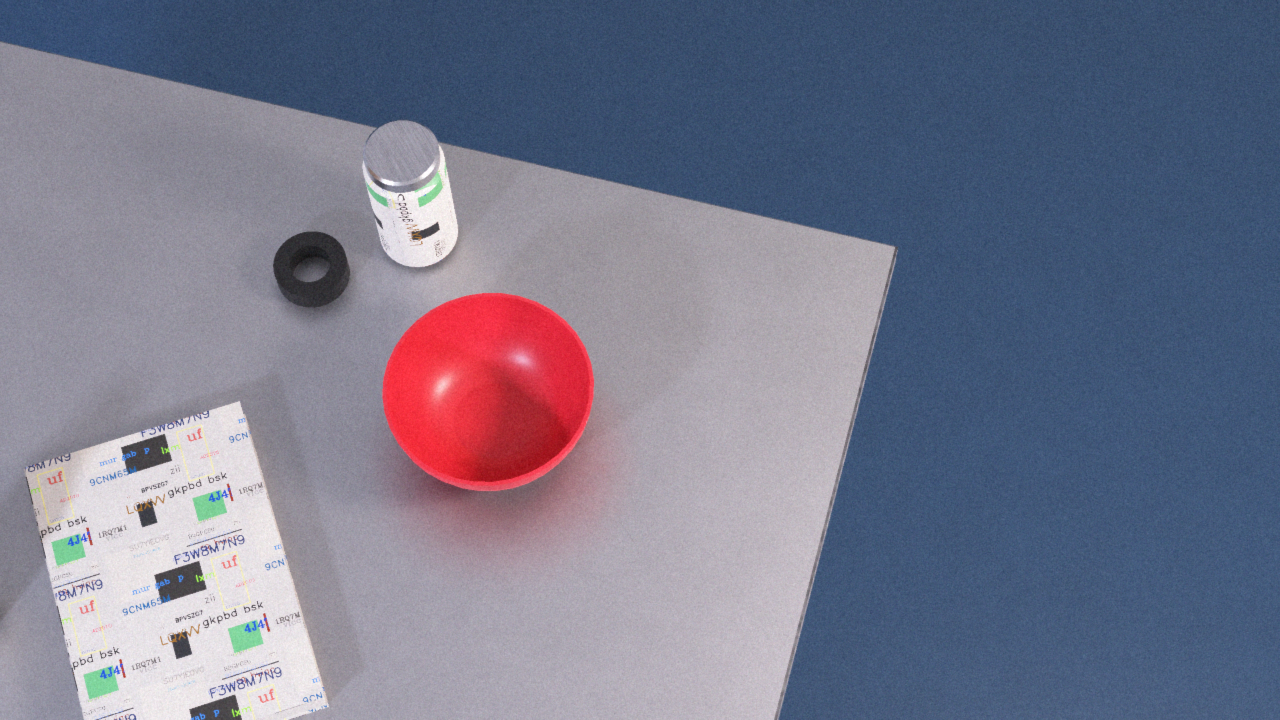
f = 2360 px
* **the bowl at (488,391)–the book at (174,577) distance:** 0.3 m
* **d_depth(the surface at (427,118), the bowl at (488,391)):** 1.1 m
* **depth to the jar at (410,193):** 1.8 m
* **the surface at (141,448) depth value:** 1.8 m
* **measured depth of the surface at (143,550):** 1.7 m
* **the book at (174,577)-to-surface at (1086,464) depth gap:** 1.0 m
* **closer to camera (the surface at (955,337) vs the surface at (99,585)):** the surface at (99,585)
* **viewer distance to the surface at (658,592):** 1.7 m
